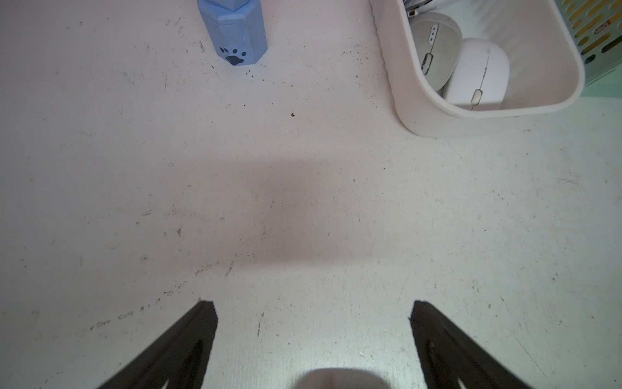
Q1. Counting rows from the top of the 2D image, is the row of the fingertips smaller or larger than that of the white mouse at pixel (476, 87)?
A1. Larger.

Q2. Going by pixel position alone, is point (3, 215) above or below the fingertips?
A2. Above.

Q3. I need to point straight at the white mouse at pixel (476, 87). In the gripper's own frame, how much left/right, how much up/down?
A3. Right 17.3 cm and up 7.7 cm.

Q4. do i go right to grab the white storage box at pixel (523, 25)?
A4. Yes.

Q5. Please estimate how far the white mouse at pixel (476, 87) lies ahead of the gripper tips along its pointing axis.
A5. 18.8 cm.

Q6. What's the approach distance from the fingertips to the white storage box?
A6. 22.4 cm.

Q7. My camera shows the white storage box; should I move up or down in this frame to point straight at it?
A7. Up.

